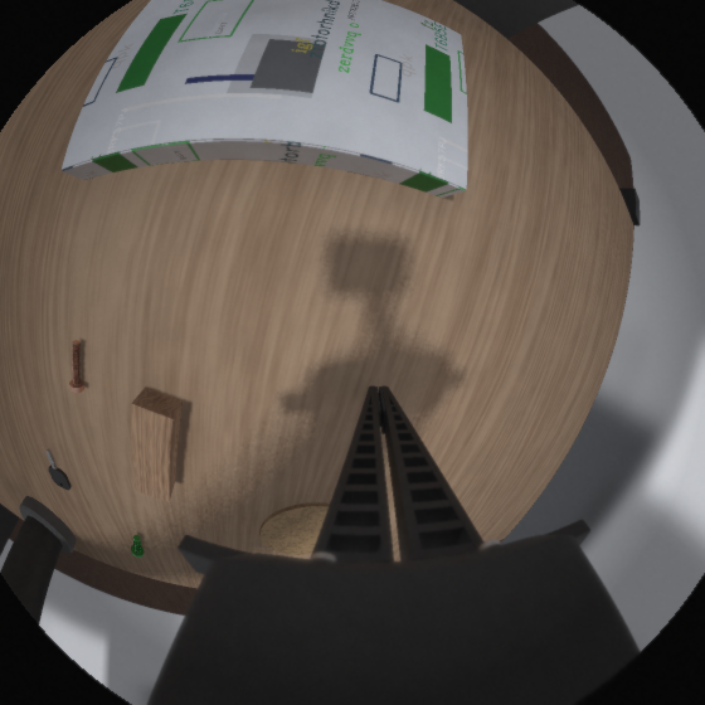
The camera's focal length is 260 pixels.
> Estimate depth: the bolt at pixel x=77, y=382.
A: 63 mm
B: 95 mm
B
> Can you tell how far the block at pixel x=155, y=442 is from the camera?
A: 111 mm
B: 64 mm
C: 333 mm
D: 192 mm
A
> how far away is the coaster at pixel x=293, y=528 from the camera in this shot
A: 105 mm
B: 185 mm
B
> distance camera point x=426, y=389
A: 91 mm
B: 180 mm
B
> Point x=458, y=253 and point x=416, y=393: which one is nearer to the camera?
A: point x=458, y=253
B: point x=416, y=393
A
